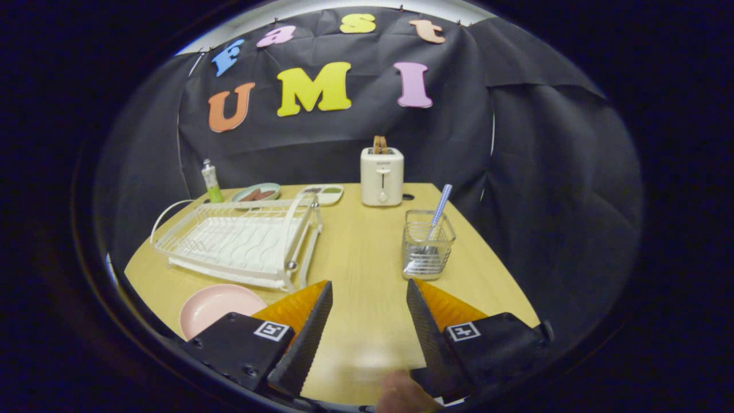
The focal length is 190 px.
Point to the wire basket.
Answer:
(428, 244)

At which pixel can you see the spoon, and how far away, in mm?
(438, 215), 288 mm

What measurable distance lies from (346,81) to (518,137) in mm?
806

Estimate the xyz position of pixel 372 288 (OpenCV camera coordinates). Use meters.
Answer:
(0.000, 0.147, 0.281)

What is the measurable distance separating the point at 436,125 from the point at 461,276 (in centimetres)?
74.4

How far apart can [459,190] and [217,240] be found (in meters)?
1.02

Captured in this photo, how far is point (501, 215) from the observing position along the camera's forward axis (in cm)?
73.3

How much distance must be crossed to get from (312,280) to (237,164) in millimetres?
859

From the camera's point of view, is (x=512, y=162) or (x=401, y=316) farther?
(x=512, y=162)

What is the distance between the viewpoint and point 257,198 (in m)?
0.60

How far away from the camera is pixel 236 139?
680 mm

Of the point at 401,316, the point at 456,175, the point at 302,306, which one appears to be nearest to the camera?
the point at 302,306

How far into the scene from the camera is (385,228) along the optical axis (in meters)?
0.45

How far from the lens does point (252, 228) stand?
0.41 metres

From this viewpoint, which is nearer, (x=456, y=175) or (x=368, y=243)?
(x=368, y=243)

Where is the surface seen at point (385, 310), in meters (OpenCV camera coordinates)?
(0.020, 0.169, 0.238)

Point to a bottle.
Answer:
(210, 182)

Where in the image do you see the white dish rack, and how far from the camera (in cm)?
[241,238], 36.5 cm

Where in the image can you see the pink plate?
(218,306)

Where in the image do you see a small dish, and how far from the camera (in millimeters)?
(257, 192), 652 millimeters

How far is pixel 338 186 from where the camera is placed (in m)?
0.69

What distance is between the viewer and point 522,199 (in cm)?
58.4

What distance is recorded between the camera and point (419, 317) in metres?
0.10
